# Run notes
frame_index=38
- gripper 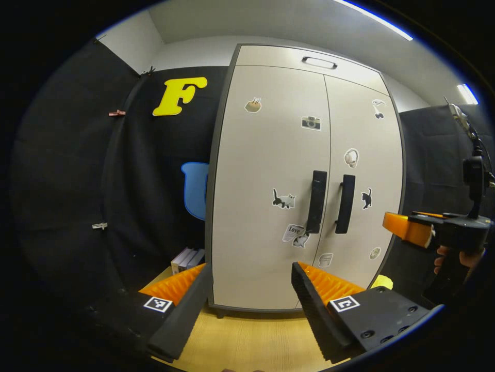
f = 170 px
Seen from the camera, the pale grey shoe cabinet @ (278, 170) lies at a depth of 349 millimeters.
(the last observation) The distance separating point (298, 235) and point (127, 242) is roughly 904 millimeters.
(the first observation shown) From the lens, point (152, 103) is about 712 millimeters away.
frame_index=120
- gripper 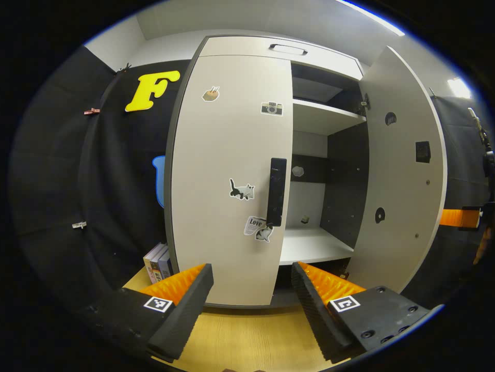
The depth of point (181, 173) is 331 millimeters.
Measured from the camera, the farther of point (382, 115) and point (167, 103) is point (167, 103).
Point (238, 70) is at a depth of 315 millimeters.
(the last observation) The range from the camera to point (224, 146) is 329 millimeters.
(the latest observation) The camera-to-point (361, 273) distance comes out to 317 millimeters.
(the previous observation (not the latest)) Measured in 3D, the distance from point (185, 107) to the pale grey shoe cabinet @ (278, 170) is 724 millimeters.
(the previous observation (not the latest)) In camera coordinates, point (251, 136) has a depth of 353 millimeters.
